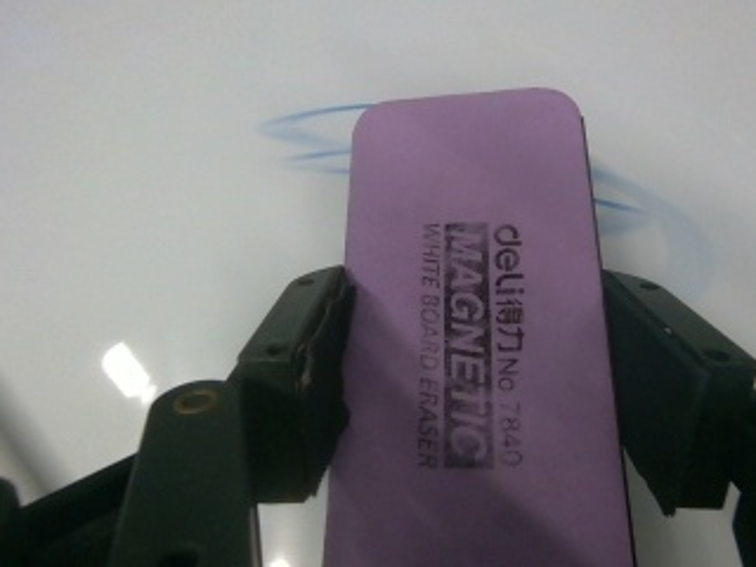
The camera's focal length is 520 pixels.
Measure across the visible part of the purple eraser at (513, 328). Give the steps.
Actual span ≈ 4.1 cm
Edge pixels: (353, 328), (603, 328)
Span in the image = 603 - 353 = 250 px
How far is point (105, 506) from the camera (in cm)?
6.0
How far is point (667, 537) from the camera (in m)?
0.10
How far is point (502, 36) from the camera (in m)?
0.16
